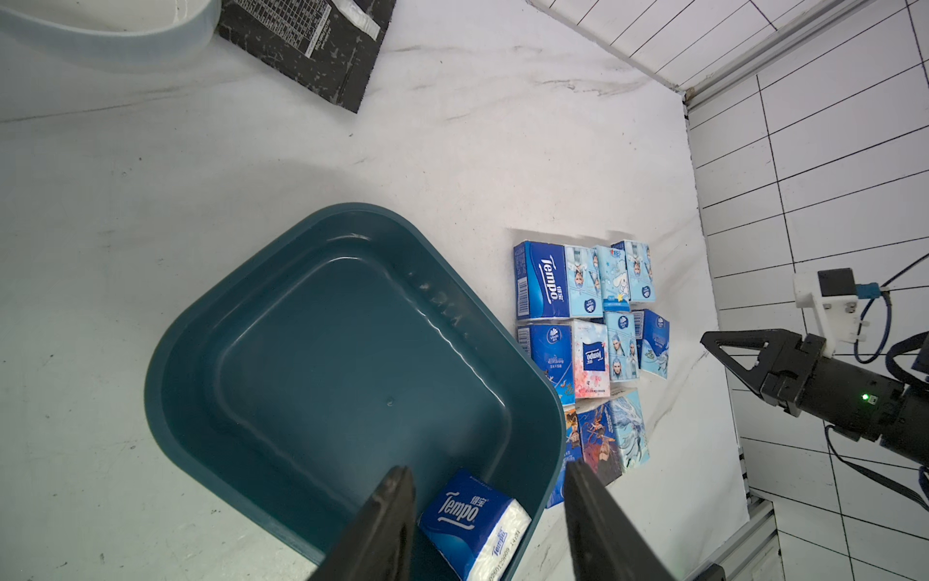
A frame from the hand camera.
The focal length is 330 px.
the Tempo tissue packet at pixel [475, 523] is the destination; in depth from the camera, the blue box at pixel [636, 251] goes closer
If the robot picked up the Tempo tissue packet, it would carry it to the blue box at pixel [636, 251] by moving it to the right in the frame.
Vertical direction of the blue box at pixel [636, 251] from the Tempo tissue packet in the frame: up
